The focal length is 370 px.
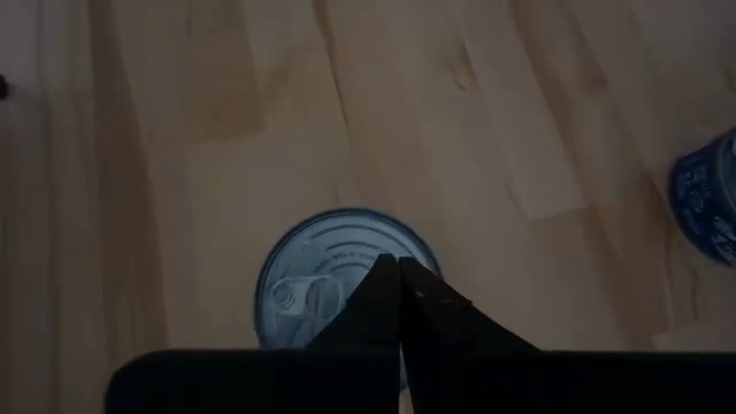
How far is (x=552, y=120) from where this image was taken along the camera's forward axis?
239mm

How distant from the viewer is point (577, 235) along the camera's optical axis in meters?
0.218

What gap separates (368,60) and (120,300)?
195 mm

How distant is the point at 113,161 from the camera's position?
0.203 metres

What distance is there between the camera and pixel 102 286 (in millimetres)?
184

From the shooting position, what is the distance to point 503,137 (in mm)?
232

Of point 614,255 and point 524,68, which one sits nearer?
point 614,255

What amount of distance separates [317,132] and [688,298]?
236mm

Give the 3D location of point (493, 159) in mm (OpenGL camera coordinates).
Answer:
(75, 31, -227)

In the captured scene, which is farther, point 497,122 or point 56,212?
point 497,122

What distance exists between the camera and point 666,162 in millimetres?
239

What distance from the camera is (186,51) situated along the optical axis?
0.745 feet

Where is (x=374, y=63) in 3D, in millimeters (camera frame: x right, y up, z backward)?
(2, 94, -238)

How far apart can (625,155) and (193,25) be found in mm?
287

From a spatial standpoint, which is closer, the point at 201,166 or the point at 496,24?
the point at 201,166

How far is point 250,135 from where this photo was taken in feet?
0.707

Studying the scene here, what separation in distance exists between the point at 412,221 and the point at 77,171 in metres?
0.184
